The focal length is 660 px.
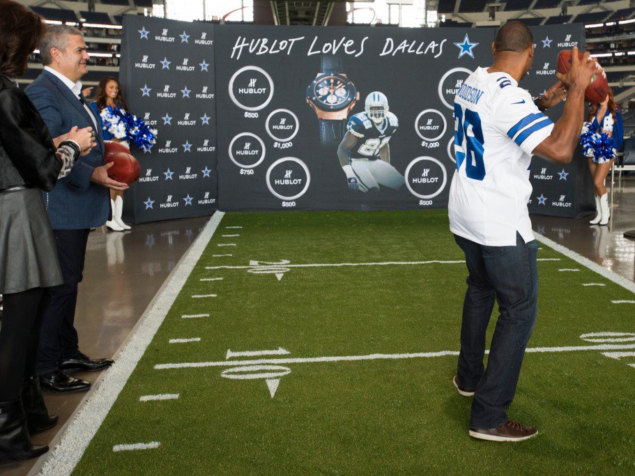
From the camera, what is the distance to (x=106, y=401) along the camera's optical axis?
3.16 metres

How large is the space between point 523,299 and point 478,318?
407 mm

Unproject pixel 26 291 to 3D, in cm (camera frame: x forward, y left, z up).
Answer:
(258, 114, -21)

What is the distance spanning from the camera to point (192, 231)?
8.12 meters

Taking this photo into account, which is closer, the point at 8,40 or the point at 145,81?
the point at 8,40

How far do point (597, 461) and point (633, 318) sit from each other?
208 centimetres

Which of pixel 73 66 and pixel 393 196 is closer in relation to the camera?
pixel 73 66

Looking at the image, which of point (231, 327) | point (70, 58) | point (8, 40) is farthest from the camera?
point (231, 327)

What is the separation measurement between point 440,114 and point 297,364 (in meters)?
6.78

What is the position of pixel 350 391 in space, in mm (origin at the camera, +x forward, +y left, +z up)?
(3223, -161, -752)

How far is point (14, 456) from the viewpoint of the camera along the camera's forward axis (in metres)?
2.57

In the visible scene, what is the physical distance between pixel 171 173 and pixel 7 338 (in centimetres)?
651

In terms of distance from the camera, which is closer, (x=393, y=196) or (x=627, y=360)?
(x=627, y=360)

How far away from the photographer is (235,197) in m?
9.52

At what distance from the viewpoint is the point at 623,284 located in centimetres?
521

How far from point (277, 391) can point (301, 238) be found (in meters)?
4.42

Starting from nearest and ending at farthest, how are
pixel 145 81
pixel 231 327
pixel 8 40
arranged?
pixel 8 40 → pixel 231 327 → pixel 145 81

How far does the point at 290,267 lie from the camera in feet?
19.8

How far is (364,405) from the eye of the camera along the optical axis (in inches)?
121

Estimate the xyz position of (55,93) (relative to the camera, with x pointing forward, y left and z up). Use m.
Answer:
(3.18, 1.26, 0.70)

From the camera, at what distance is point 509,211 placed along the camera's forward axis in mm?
2612

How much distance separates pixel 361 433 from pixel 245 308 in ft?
6.80

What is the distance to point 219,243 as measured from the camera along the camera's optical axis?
727 cm
